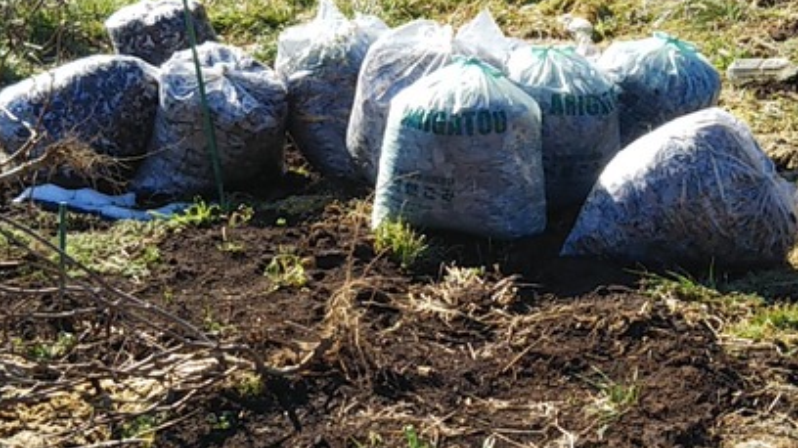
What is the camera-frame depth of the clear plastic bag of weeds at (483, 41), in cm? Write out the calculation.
Edge pixels: (461, 26), (506, 70)
Physical span across the view: about 24.4 cm
Span in pixels = sqrt((506 - 461)^2 + (70 - 26)^2) = 63 px
Focal length: about 1140 px
Distance = focal length * physical span / span in pixels = 1140 * 24.4 / 63 = 441.5 cm
